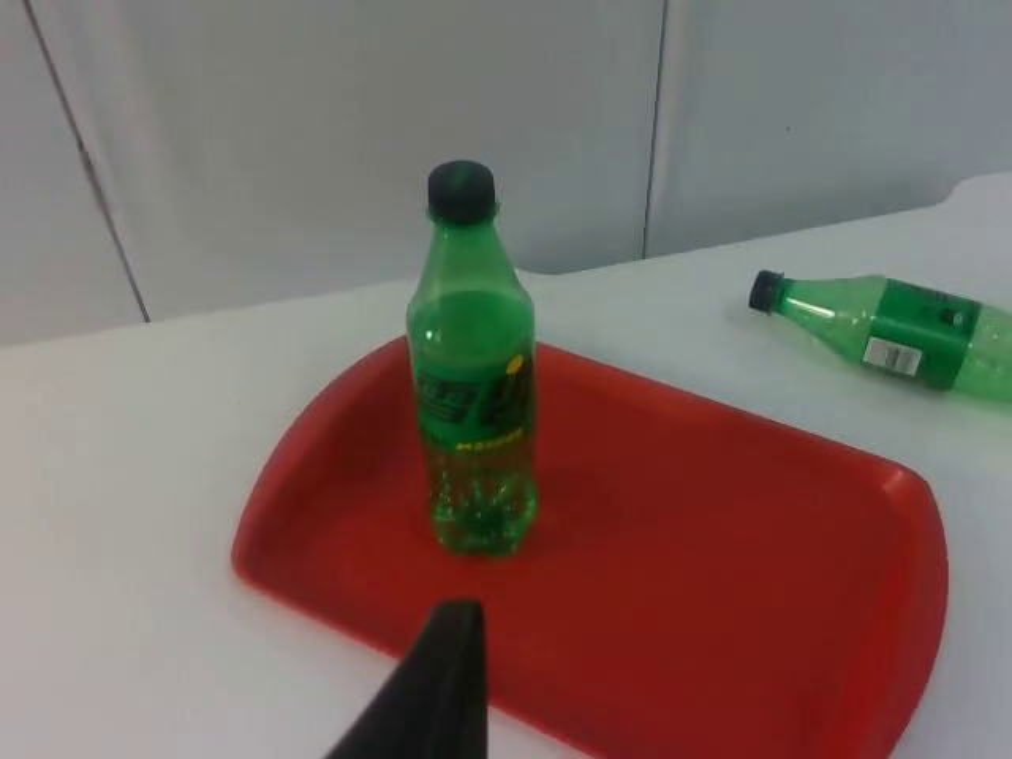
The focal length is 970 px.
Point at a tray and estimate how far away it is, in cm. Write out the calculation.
Position in the image: (713, 539)
Endpoints: (274, 452), (931, 672)
Size in the image = √((931 - 274)² + (672 - 452)²) = 693 px
Physical size ≈ 38.0 cm
Depth = focal length · physical size / size in the image = 970 · 38.0 / 693 = 53.2 cm
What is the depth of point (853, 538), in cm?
56.7
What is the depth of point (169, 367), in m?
0.686
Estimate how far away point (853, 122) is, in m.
0.777
